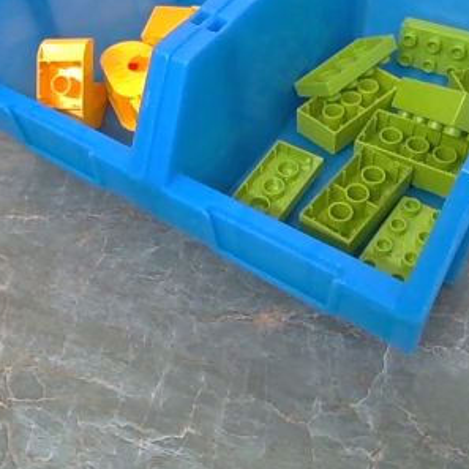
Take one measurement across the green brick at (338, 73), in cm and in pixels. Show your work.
Physical span ~ 7.0 cm
Edges: (304, 96), (392, 38)
Span in the image = sqrt((392 - 304)**2 + (96 - 38)**2) = 105 px
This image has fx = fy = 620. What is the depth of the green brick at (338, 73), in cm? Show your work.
Distance from the camera = focal length * physical span / span in the image = 620 * 7.0 / 105 = 41.3 cm
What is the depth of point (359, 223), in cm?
33.7
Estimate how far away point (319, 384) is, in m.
0.30
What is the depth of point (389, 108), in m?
0.39
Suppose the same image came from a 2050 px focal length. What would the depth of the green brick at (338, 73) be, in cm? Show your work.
Distance from the camera = focal length * physical span / span in the image = 2050 * 7.0 / 105 = 136.7 cm
